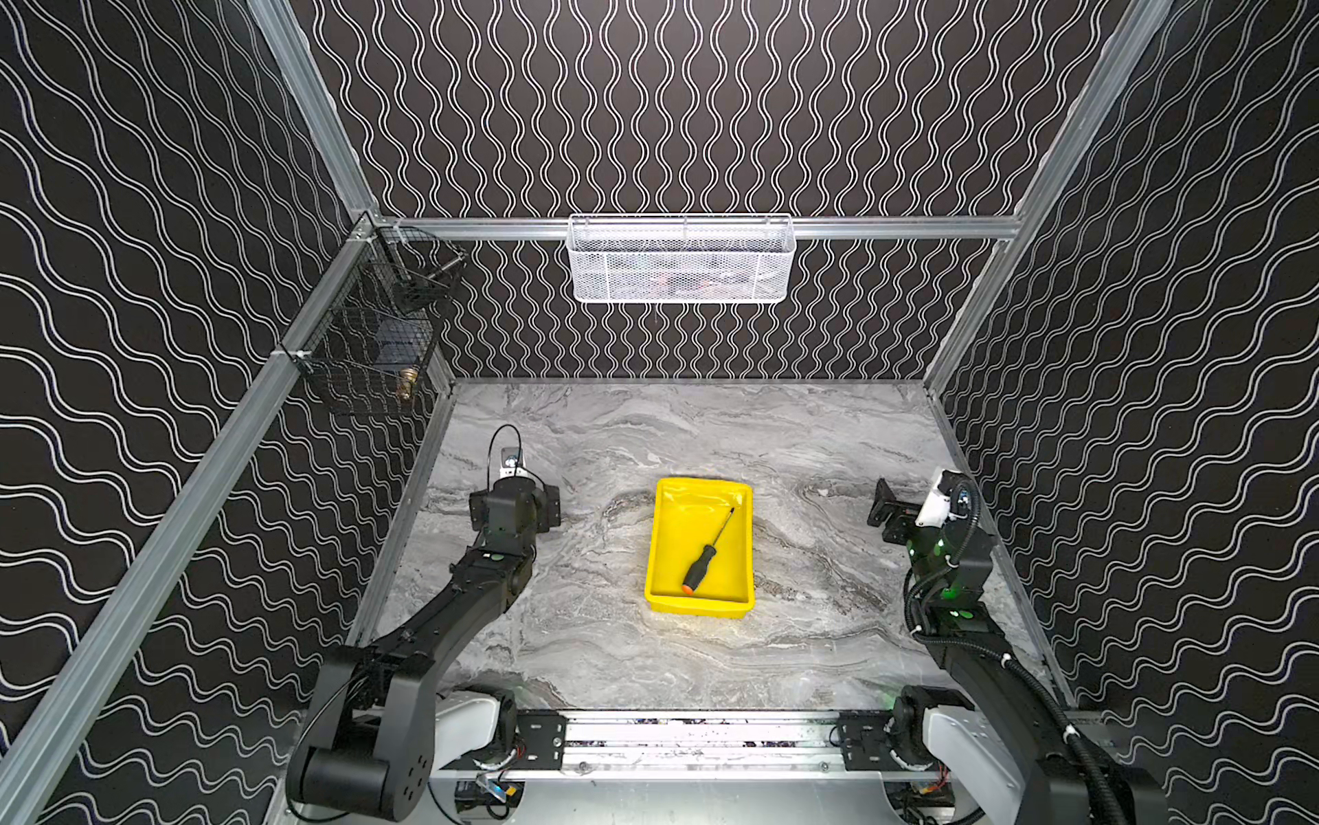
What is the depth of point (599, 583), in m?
0.92
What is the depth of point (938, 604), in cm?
66.0
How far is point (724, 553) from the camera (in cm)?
96.0
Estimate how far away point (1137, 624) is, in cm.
71.2
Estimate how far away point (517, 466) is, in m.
0.76
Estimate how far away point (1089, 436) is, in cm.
79.9
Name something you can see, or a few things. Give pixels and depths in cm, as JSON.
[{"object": "orange black handled screwdriver", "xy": [694, 576], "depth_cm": 89.4}, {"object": "yellow plastic bin", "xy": [689, 515], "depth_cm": 100.5}]
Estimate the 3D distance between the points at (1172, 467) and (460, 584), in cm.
90.5
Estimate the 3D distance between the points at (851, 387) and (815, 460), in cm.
25.1
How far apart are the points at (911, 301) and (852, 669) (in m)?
0.76
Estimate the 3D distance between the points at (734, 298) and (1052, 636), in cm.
81.1
